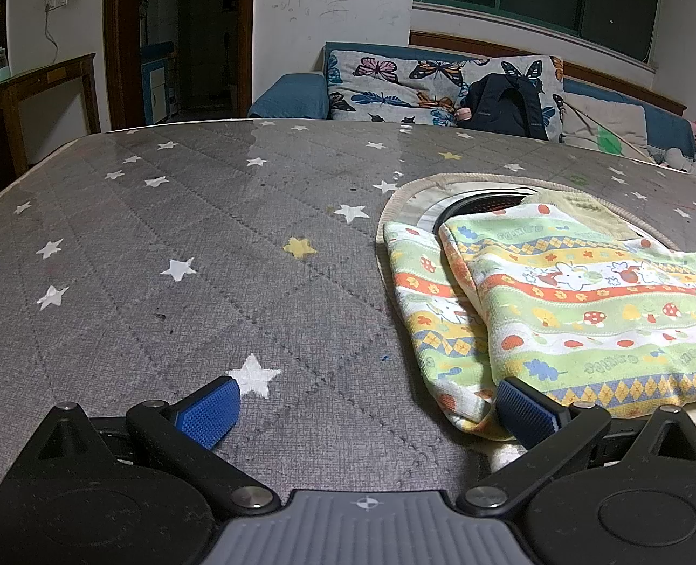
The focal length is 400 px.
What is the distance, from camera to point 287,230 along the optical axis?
0.27 metres

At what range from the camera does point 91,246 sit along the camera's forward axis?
242 millimetres

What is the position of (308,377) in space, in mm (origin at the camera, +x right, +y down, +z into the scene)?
(-17, 41, 167)

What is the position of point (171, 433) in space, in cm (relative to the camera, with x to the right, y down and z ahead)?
(-4.0, 3.4, 8.0)

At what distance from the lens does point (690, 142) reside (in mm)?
1691

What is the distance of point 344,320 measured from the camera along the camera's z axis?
197 mm

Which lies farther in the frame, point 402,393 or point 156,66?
point 156,66

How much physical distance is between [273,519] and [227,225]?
0.779ft

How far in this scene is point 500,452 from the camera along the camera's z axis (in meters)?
0.14

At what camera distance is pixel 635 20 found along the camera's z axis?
194.6 cm

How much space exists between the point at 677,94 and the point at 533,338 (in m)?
3.16

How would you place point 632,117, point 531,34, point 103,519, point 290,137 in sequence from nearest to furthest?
point 103,519, point 290,137, point 632,117, point 531,34

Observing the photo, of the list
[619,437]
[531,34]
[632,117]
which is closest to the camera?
[619,437]

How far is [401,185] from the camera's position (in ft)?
1.11

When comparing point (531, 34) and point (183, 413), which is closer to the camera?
point (183, 413)

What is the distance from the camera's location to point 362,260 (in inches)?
9.47

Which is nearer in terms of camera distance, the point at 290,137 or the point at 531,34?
the point at 290,137

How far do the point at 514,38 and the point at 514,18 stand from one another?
299mm

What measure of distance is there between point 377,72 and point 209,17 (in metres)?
2.61

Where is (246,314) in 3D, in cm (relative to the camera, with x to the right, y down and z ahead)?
(-5.1, 1.6, 19.7)

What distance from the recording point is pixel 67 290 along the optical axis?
0.20m

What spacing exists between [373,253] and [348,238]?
2.3cm

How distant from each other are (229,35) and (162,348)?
3.90 metres
